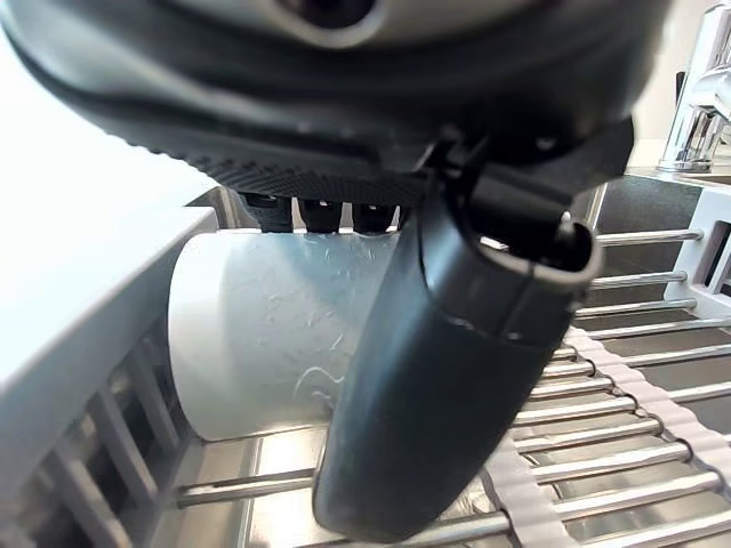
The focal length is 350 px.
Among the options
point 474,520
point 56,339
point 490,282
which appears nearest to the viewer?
point 490,282

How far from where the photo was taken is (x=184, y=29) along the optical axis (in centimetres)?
4.0

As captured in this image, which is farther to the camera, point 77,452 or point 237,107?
point 77,452

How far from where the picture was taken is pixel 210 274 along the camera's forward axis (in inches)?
3.87

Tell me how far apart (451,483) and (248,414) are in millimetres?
61

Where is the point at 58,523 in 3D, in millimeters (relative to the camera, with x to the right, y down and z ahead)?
(-76, 56, 80)

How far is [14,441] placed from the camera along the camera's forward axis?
6.6cm

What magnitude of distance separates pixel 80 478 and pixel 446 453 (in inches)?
3.61

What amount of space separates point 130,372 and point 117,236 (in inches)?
1.99

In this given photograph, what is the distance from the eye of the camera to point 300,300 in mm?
97

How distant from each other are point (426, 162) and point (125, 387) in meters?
0.11

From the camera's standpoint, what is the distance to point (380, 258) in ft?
0.34

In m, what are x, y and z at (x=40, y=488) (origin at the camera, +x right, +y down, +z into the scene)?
(-0.077, 0.046, 0.077)

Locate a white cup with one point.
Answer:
(268, 331)

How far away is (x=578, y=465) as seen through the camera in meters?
0.12

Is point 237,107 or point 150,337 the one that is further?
point 150,337

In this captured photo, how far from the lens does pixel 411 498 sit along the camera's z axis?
6.8 cm

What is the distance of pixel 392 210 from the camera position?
102mm
